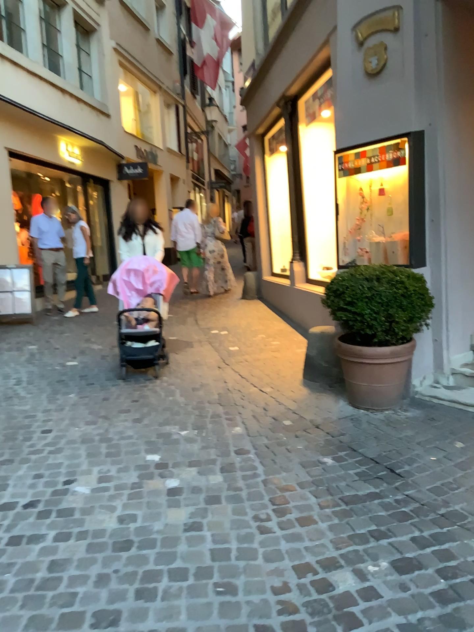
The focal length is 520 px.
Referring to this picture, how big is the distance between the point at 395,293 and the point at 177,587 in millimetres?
2274

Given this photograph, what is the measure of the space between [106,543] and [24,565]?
0.33 metres

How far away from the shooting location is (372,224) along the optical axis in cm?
428

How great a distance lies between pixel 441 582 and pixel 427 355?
2297 millimetres

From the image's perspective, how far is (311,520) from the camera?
2375 mm

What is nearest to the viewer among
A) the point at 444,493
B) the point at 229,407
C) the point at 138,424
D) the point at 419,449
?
the point at 444,493

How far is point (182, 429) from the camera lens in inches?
140

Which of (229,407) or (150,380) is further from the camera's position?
(150,380)

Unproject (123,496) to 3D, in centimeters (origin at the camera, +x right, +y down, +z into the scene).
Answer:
(-57, 94, 265)

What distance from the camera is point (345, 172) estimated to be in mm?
4367

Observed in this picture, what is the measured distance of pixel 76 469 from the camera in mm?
2973

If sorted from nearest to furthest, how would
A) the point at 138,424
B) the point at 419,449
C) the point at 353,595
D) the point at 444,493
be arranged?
the point at 353,595 → the point at 444,493 → the point at 419,449 → the point at 138,424

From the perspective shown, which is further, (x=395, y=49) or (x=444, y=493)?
(x=395, y=49)

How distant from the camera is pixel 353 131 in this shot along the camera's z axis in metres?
4.23

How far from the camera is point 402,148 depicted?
154 inches

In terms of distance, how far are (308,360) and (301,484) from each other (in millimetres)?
1977

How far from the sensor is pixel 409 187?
12.9 ft

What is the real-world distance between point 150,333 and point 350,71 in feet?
9.19

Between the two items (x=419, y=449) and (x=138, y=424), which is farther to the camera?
(x=138, y=424)

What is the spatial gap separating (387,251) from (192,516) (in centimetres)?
266

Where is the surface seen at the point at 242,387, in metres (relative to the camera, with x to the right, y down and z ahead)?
(0.05, 0.66, 4.42)

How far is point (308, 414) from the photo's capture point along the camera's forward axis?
3730 mm

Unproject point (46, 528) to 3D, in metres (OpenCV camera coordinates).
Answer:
(-0.86, 1.00, 2.38)
